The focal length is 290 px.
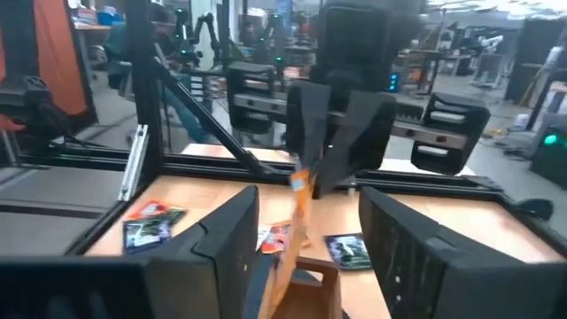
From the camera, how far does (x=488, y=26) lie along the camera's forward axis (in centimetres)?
408.6

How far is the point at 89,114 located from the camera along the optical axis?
2.982 meters

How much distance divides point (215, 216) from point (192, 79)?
1874 millimetres

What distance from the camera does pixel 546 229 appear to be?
0.491m

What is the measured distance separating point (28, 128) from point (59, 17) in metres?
2.833

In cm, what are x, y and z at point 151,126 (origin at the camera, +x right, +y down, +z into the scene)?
(-25.7, -6.0, 55.9)

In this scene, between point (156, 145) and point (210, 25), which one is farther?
point (210, 25)

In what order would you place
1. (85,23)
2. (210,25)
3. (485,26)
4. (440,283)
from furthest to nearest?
(485,26) → (85,23) → (210,25) → (440,283)

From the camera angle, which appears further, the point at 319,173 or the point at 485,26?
the point at 485,26

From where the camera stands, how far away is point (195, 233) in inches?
2.73

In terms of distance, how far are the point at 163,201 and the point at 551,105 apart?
4086 mm

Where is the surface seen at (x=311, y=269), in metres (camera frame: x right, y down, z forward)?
(0.031, 0.123, 0.313)

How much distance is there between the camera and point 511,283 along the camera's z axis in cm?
4.5

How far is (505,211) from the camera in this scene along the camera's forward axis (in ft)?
1.848

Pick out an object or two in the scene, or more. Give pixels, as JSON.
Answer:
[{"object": "sachet", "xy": [296, 213]}]

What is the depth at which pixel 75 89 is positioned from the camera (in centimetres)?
279.6

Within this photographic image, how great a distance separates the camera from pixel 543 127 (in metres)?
2.928

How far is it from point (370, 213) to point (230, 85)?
0.169 meters
